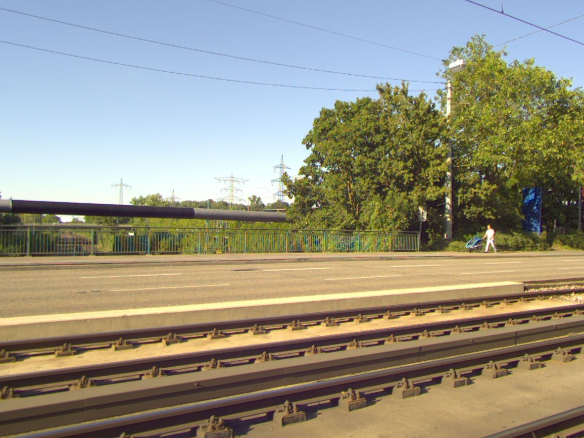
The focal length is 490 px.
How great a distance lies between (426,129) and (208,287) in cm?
2556

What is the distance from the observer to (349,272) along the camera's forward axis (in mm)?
15777

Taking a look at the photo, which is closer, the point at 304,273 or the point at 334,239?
the point at 304,273

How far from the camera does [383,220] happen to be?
30.1m

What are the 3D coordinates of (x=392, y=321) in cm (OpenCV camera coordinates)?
(176, 173, 869)

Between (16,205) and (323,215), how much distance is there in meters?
21.6

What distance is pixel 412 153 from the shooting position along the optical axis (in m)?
35.8

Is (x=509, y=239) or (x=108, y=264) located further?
(x=509, y=239)

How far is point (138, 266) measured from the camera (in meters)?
17.1

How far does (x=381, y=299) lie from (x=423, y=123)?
96.6 feet

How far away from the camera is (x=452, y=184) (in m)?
36.2

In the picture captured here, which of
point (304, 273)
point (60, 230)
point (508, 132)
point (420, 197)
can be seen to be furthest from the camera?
point (508, 132)

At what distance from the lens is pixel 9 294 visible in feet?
32.4

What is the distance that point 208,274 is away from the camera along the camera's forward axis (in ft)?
47.0

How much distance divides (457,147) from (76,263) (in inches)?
1080

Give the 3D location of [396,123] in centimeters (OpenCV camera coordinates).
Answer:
(761, -664, 3606)

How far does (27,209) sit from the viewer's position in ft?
111

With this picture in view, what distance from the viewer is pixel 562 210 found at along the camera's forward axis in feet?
166

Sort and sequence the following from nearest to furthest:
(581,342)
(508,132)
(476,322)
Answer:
(581,342)
(476,322)
(508,132)

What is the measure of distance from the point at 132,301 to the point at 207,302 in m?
1.50

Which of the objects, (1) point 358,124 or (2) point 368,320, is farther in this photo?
(1) point 358,124

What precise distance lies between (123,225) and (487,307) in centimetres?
1545

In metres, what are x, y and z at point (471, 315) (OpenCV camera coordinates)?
(3.38, 1.76, 9.43)
